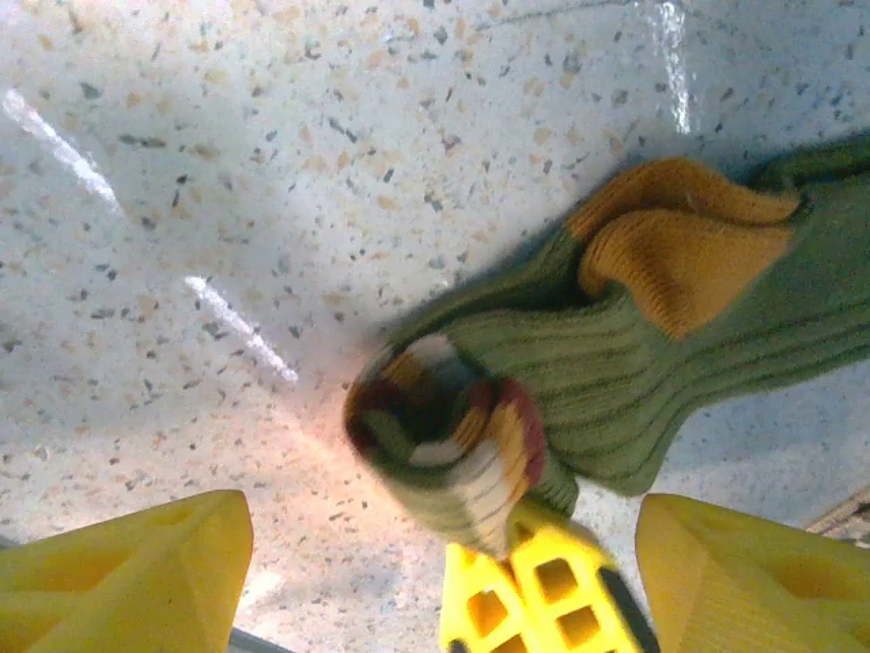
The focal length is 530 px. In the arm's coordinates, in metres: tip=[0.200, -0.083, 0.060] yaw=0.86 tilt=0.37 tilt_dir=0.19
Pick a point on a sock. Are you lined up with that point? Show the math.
Sock: at (445, 407)
Spot straight below the gripper: (394, 369)
Gap right in the image: about 0.012 m
Gap up in the image: about -0.014 m
Image right, in the arm's axes = (cos(yaw), sin(yaw)) = (cos(0.86), sin(0.86)) = (0.652, 0.758)
Image up, in the arm's axes = (-sin(yaw), cos(yaw)) = (-0.758, 0.652)
Move = gap right * image right + gap up * image up = 0.012 * (0.652, 0.758) + (-0.014) * (-0.758, 0.652) = (0.018, 0.000) m
Target = tip + move = (0.200, -0.083) + (0.018, 0.000) = (0.218, -0.083) m
Distance to move = sqrt(0.018^2 + 0.000^2) = 0.018 m
Lined up (within 0.02 m)? 0.018 < 0.02, so yes
